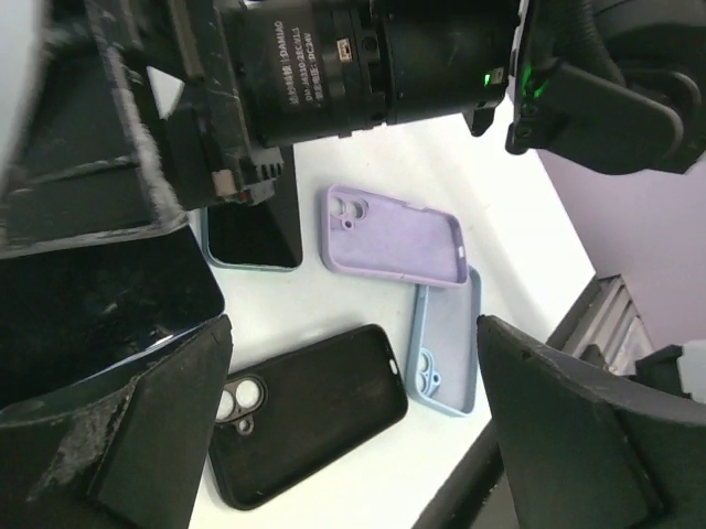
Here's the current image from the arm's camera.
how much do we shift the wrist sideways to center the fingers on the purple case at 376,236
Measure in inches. 0.8 inches to the right
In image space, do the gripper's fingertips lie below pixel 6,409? no
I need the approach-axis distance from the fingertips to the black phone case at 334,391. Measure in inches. 1.7 inches
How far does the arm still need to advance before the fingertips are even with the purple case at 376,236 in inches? 6.8 inches
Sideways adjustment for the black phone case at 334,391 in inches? 0.5 inches to the left
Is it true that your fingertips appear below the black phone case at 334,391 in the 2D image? no
